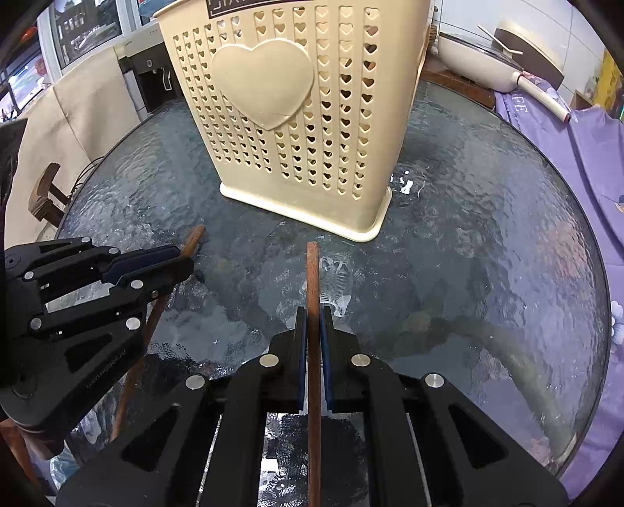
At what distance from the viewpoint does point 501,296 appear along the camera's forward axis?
131mm

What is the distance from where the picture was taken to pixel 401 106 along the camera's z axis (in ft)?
0.255

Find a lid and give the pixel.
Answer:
(507, 50)

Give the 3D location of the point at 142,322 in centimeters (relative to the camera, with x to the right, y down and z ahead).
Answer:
(-7.5, 3.2, 8.4)

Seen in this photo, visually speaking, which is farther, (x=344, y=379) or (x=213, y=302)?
(x=213, y=302)

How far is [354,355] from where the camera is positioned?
0.085 meters

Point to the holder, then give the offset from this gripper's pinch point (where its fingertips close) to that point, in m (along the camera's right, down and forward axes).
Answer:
(292,117), offset (-0.010, -0.101, -0.028)

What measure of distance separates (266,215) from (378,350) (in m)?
0.120

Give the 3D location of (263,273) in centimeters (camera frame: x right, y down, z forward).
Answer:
(-3.0, 1.4, 15.0)

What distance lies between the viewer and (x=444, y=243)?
157 millimetres

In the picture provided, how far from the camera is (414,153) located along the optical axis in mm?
218

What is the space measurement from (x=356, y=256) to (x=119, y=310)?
5.48 inches

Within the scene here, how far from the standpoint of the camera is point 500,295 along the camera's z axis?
132 mm

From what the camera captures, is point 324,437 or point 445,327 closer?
point 324,437

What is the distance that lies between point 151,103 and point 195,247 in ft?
3.410

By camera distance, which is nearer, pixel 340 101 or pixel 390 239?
pixel 340 101

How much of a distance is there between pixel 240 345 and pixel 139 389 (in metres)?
0.082

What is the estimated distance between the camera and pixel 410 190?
7.35 inches

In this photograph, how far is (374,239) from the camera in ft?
0.527
